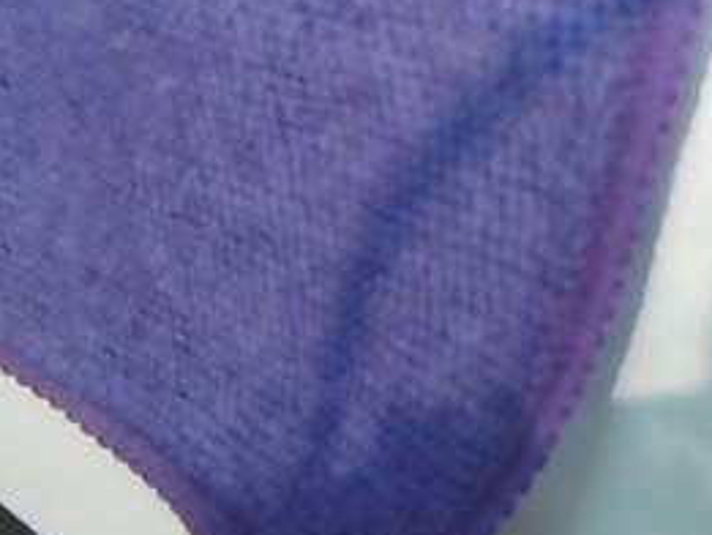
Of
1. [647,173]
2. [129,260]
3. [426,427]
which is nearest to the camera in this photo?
[647,173]

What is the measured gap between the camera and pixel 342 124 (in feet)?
0.377

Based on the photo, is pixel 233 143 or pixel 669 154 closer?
pixel 669 154

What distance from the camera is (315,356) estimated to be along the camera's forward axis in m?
0.128

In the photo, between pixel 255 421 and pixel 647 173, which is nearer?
pixel 647 173

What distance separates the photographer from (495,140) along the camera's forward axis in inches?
4.16

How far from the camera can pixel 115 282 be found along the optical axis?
0.478 ft

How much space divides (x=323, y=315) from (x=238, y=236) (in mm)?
12

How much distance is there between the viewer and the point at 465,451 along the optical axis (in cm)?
11.9

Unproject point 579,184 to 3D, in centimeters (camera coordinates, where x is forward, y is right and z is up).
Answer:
(10.3, 1.9, 0.7)

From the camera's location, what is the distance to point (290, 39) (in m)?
0.114

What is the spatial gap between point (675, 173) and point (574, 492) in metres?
0.035

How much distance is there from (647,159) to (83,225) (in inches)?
2.86

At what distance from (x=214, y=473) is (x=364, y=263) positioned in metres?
0.037

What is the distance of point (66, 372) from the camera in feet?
0.515

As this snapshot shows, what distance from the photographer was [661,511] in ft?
0.379

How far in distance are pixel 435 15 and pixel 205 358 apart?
5.4 cm

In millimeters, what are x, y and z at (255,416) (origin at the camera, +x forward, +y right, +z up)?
(137, -11, -16)

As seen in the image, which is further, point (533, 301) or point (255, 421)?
point (255, 421)

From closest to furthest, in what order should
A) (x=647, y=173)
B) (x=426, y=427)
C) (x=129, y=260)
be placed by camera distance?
(x=647, y=173)
(x=426, y=427)
(x=129, y=260)

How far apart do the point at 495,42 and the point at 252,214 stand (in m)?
0.036

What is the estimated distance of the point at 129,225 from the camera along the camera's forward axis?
0.141 meters

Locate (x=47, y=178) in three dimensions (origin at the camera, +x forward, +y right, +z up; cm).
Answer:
(14.8, -3.6, 1.1)
